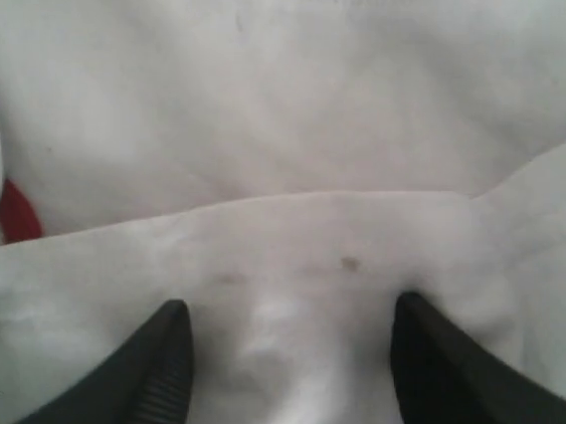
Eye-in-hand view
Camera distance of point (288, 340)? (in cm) 12.4 centimeters.
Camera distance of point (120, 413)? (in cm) 7.2 centimeters.
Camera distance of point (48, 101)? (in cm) 12.8 centimeters.
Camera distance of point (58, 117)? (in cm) 12.8 centimeters.
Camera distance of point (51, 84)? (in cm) 12.7 centimeters.
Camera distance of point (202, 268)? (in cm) 12.7 centimeters.
